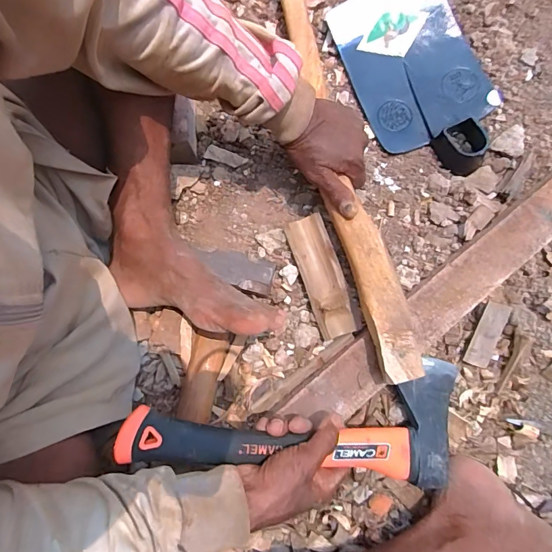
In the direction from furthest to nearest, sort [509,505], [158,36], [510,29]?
[510,29] → [509,505] → [158,36]

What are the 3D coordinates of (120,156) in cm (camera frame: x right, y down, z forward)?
(-16.3, -12.5, 42.2)

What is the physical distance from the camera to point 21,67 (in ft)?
0.85

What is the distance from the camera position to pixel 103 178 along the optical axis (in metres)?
0.41

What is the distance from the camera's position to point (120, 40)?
0.31m

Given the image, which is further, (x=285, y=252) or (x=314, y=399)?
(x=285, y=252)

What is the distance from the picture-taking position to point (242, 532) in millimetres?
319

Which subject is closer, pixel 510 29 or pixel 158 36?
pixel 158 36

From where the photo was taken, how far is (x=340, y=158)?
0.44m

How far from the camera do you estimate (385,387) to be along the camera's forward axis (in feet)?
1.54

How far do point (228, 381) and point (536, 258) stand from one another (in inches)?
16.38

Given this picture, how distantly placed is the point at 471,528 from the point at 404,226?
333 mm

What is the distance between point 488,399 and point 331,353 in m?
0.19

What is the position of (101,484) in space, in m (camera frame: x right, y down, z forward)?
(-0.140, 0.168, 0.323)

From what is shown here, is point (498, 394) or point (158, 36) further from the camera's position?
point (498, 394)

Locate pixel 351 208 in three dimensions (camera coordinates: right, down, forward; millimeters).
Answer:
(83, -74, 442)

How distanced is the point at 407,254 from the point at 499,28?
1.197 ft

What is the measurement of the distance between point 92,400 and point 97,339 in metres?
0.06

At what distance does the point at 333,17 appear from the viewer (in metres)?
0.55

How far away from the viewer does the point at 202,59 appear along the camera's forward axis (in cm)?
34.3

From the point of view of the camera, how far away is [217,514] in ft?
1.06

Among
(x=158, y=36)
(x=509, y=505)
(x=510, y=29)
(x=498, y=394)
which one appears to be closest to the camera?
(x=158, y=36)

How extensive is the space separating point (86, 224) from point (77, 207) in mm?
30
